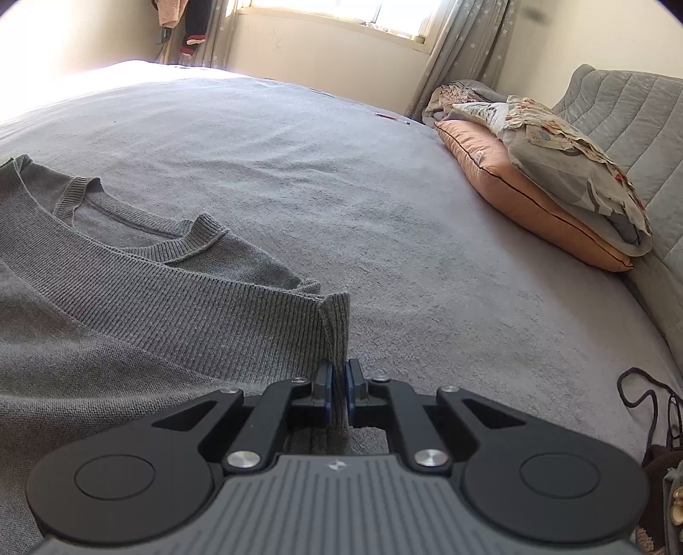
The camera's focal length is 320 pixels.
- If I'm looking through this camera, how far away is the spot at pixel (396, 183)?
1) 35.2 inches
2) 18.4 inches
- 2)
- If I'm looking through this camera, how far away is the spot at pixel (455, 193)?
1) 2.2 inches
2) 20.5 inches
3) 4.6 inches
4) 9.7 inches
- 2)
- If I'm looking through this camera, how far away is the spot at pixel (494, 360)?
1) 5.4 inches
2) 8.9 inches
- 2)
- If I'm looking through this camera, how far away is the spot at pixel (75, 175)?
1) 5.0 inches
2) 10.4 inches
- 2)
- If I'm looking through this camera, how far away is the spot at pixel (293, 501)?
1) 0.8 inches
2) 1.2 inches
3) 1.8 inches
- 3)
- If I'm looking through this camera, how far away is the spot at pixel (358, 327)?
1) 8.6 inches
2) 2.7 inches
3) 4.8 inches
- 1)
- Where along the depth axis is the spot at pixel (252, 328), counting from the camera?
1) 4.1 inches
2) 6.3 inches
- 2)
- Judging from the image, how far is the spot at pixel (358, 327) from the spot at pixel (252, 328)?
1) 3.3 inches
2) 1.8 inches
- 1)
